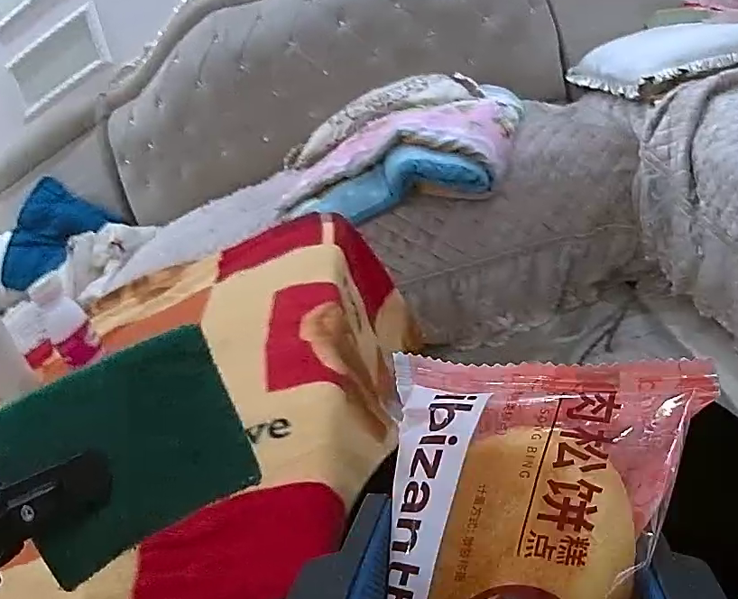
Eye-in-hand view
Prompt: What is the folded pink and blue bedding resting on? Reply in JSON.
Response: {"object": "folded pink and blue bedding", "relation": "on", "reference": "sofa"}

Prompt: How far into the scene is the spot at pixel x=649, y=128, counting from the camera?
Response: 40.6 inches

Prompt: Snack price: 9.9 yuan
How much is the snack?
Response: 9.9 yuan

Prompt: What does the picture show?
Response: A gripper's view of a wrapped snack in a living room, with a tufted sofa and a table covered by a red, orange and cream cloth behind it.

